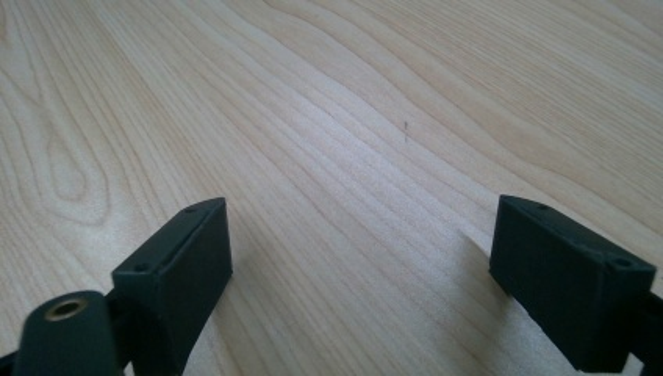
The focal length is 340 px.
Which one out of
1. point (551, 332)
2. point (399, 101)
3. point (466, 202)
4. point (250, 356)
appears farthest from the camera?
point (399, 101)

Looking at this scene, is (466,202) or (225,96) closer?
(466,202)

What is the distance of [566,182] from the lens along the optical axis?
117 millimetres

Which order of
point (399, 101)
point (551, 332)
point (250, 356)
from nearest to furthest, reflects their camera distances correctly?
point (551, 332), point (250, 356), point (399, 101)

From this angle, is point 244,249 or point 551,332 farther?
point 244,249

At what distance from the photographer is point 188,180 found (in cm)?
11.8

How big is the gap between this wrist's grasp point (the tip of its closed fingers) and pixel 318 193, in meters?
0.014

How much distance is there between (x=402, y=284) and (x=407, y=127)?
59 mm

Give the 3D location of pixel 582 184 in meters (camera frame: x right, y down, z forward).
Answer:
(0.087, -0.001, 0.116)

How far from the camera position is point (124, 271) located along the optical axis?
56 mm

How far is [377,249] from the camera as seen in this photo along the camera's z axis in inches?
4.14

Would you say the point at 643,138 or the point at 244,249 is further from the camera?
the point at 643,138

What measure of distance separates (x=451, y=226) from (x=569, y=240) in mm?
46

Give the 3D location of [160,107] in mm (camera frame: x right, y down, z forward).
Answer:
(-67, -32, 134)

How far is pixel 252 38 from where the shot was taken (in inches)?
6.05

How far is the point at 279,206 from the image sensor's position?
113mm

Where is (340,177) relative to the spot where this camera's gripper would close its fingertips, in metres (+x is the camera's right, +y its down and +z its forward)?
(-0.006, -0.010, 0.006)

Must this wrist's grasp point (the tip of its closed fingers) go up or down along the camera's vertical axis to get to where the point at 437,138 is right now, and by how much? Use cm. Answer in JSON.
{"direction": "up", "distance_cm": 2.5}

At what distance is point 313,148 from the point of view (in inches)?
4.89

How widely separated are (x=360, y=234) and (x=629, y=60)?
14.4cm

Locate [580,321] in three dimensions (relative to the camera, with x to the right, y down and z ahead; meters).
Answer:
(0.046, 0.025, 0.062)

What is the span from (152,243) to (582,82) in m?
0.167

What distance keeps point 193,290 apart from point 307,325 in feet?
0.127

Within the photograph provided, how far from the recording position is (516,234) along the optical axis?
0.077 meters

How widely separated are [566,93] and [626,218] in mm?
55

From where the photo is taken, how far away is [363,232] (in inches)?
4.26

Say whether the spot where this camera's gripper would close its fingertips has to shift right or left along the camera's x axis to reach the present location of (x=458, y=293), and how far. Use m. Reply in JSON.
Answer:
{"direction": "right", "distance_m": 0.028}
